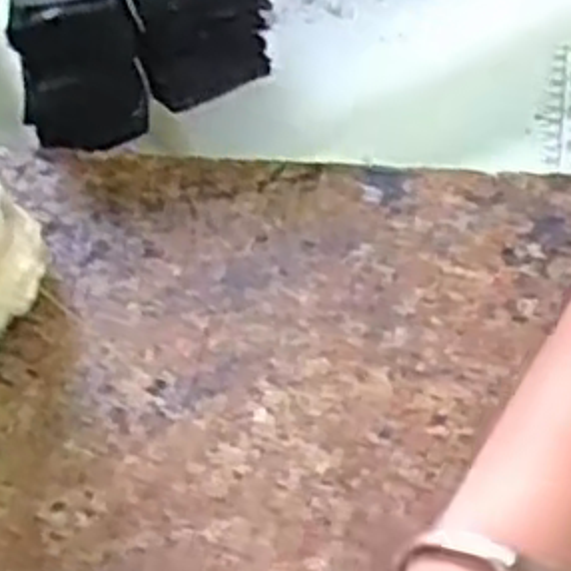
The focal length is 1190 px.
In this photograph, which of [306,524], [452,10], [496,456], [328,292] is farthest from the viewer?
[452,10]

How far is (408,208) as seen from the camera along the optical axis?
1.596 feet

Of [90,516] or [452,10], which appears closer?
[90,516]

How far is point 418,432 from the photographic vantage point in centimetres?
41.2

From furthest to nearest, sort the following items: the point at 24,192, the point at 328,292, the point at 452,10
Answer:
1. the point at 452,10
2. the point at 24,192
3. the point at 328,292

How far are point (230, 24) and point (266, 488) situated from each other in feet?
0.704

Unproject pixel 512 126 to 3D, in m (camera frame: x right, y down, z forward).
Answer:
(0.105, -0.073, 0.564)

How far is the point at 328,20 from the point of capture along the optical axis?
576 millimetres

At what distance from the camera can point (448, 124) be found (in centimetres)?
56.7

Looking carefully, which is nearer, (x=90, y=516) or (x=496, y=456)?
(x=496, y=456)

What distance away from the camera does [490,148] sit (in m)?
0.566

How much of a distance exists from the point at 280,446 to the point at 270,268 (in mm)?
85

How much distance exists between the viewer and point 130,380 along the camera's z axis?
0.433 m

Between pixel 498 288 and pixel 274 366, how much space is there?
91 millimetres

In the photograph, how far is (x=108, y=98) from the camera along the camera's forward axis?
531 mm

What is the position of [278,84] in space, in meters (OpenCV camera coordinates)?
(-0.003, -0.091, 0.555)

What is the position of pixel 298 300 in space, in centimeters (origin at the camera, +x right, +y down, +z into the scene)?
(0.5, 0.6, 45.7)

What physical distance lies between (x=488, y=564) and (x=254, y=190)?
26.0 cm

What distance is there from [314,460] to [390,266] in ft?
0.311

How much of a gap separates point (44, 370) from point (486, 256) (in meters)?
0.174

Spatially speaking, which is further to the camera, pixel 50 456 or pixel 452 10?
pixel 452 10

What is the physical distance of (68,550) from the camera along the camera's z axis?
38.5 cm

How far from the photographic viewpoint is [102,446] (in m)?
0.414
